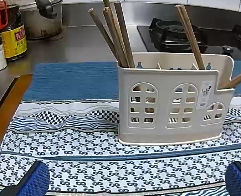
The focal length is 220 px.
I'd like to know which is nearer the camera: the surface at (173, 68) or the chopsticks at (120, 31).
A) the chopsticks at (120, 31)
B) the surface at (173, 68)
A
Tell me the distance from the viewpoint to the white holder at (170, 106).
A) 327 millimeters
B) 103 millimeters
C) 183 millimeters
A
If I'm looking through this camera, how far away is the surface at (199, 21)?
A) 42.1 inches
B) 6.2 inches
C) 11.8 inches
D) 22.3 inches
A
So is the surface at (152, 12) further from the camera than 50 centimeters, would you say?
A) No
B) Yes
B
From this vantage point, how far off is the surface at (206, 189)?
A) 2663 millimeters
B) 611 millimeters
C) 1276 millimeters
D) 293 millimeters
D
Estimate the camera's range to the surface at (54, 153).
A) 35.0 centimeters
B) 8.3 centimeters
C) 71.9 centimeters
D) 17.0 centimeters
A
